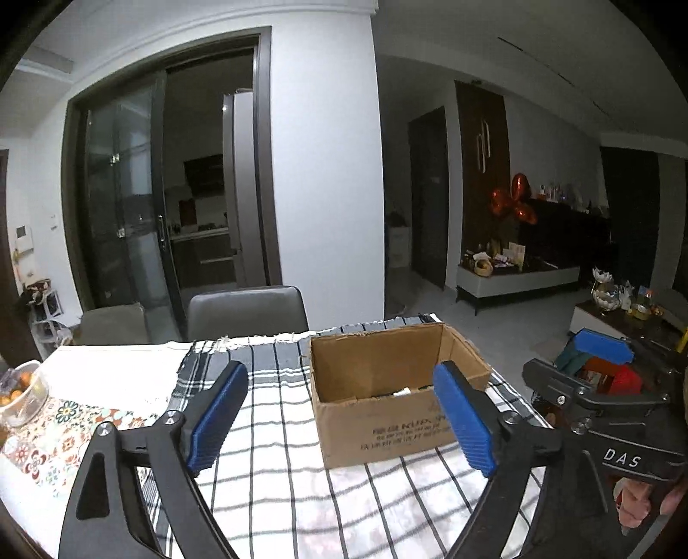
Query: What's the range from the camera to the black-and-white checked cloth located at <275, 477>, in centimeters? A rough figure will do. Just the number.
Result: 31
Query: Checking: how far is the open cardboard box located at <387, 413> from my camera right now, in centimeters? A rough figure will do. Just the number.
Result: 29
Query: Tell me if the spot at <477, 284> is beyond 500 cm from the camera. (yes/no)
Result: no
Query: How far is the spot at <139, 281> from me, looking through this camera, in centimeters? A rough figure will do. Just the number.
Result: 138
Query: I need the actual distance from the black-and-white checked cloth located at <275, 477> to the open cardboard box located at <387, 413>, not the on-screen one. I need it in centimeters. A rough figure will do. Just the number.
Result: 20
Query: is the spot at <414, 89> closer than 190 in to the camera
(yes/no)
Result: yes
